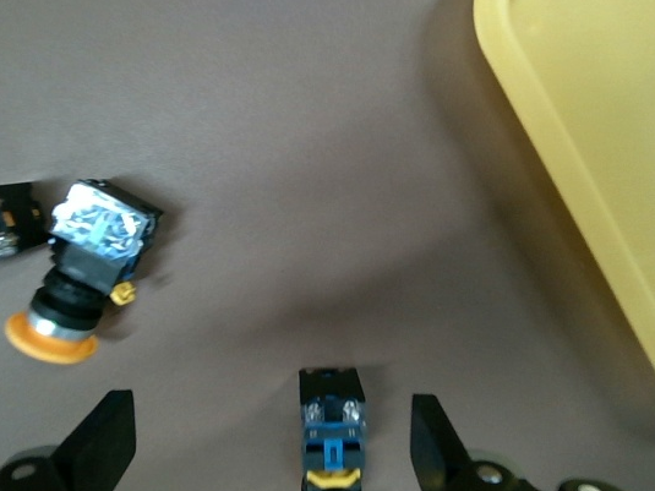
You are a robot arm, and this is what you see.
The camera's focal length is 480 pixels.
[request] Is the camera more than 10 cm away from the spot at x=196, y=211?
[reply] Yes
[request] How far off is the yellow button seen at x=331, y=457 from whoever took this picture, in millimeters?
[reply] Approx. 213 mm
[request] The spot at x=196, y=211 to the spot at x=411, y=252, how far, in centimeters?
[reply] Approx. 10.5 cm
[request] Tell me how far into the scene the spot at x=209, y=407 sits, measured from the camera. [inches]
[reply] Approx. 9.5 in
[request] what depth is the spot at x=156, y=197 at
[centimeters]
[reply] Approx. 21.9 cm
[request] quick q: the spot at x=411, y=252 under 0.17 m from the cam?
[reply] No
